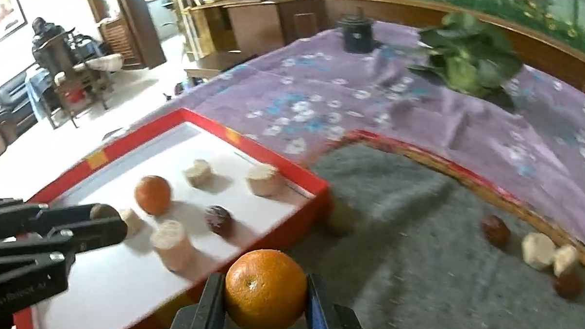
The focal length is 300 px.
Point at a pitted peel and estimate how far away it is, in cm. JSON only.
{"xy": [266, 291], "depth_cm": 10.3}
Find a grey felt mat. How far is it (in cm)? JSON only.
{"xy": [427, 299], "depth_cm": 16.7}
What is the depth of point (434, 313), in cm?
15.9
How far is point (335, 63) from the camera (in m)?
0.457
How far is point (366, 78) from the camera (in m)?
0.397
